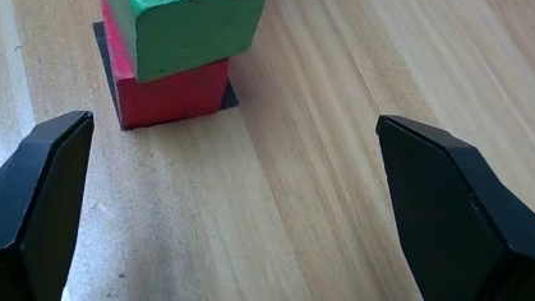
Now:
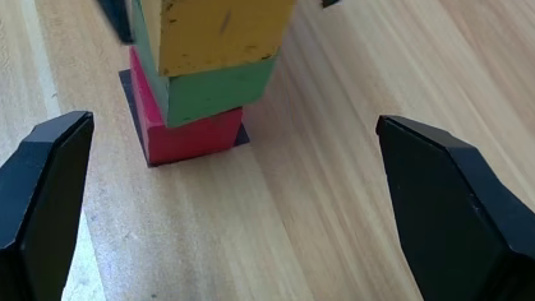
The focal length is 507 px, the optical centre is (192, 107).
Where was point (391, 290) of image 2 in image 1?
[394, 275]
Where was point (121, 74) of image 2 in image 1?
[95, 26]
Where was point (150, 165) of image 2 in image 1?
[123, 128]
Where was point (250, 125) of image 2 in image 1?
[238, 83]
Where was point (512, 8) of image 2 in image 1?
out of view
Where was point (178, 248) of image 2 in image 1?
[152, 222]
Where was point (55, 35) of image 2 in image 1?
out of view
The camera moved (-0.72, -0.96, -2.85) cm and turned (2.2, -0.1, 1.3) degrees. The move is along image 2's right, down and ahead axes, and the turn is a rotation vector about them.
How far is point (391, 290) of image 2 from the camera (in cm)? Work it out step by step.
Same point in image 1: (394, 275)
Lens distortion: small
Corrected for the turn = (394, 275) rotated by (-2.2, 0.1, -1.3) degrees = (402, 292)
Shift in x = 402 - 391 = 11 px
Pixels from centre = 402 - 192 = 210 px
Depth = (focal length × move right - pixels from centre × move ahead) / shift = (507 × (-0.72) - 210 × (-2.85)) / 11 = (-365.04 - (-598.5)) / 11 = 233.46 / 11 = 21.2 cm
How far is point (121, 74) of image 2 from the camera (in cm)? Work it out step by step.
Same point in image 1: (95, 26)
Lens distortion: small
Corrected for the turn = (95, 26) rotated by (-2.2, 0.1, -1.3) degrees = (95, 48)
Shift in x = 95 - 121 = -26 px
Pixels from centre = 95 - 192 = -97 px
Depth = (focal length × move right - pixels from centre × move ahead) / shift = (507 × (-0.72) - (-97) × (-2.85)) / (-26) = (-365.04 - 276.45) / (-26) = -641.49 / (-26) = 24.7 cm
